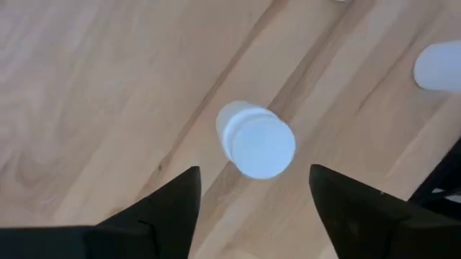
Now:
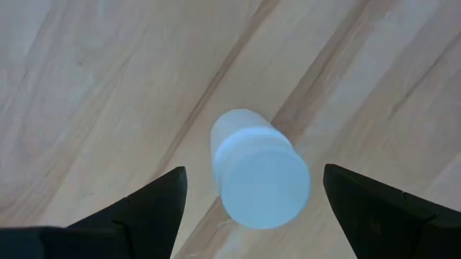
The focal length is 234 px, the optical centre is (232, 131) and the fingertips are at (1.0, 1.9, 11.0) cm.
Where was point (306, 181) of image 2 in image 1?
[291, 144]
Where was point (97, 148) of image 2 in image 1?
[123, 130]
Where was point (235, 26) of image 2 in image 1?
[237, 36]
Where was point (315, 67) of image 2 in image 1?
[300, 69]
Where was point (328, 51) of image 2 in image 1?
[309, 56]
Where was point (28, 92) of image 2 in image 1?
[70, 83]
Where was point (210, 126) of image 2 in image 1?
[215, 114]
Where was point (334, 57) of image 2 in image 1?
[314, 61]
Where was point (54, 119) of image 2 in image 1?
[89, 106]
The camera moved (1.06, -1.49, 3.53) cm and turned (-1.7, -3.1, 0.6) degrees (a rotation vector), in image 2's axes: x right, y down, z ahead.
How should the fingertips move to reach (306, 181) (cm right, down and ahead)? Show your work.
Match in image 1: (291, 144)
Lens distortion: small
With the camera's turn undone = (291, 144) rotated by (1.7, 3.1, -0.6) degrees = (305, 136)
Disparity in y = 136 - 181 = -45 px
Pixels from centre = 136 - 131 = 5 px
Depth = (focal length * move down - pixels from centre * move ahead) / disparity = (234 * (-1.49) - 5 * 3.53) / (-45) = (-348.66 - 17.65) / (-45) = -366.31 / (-45) = 8.1 cm
Right of the camera = (x - centre x) * depth / focal length = (306 - 232) * 8.1 / 234 = 2.6 cm
Down from the camera = (y - centre y) * depth / focal length = (181 - 131) * 8.1 / 234 = 1.7 cm
From the fingertips = (right, down, depth) - fingertips = (2.6, 1.7, 8.1) - (1.0, 1.9, 11.0) = (1.6, -0.2, -2.9) cm
Between the fingers? maybe
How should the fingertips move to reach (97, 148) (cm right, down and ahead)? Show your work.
Match in image 1: (123, 130)
Lens distortion: small
With the camera's turn undone = (123, 130) rotated by (1.7, 3.1, -0.6) degrees = (138, 124)
Disparity in x = 138 - 97 = 41 px
Pixels from centre = 138 - 232 = -94 px
Depth = (focal length * move right - pixels from centre * move ahead) / disparity = (234 * 1.06 - (-94) * 3.53) / 41 = (248.04 - (-331.82)) / 41 = 579.86 / 41 = 14.1 cm
Right of the camera = (x - centre x) * depth / focal length = (97 - 232) * 14.1 / 234 = -8.1 cm
Down from the camera = (y - centre y) * depth / focal length = (148 - 131) * 14.1 / 234 = 1.0 cm
From the fingertips = (right, down, depth) - fingertips = (-8.1, 1.0, 14.1) - (1.0, 1.9, 11.0) = (-9.1, -0.9, 3.1) cm
Between the fingers? no
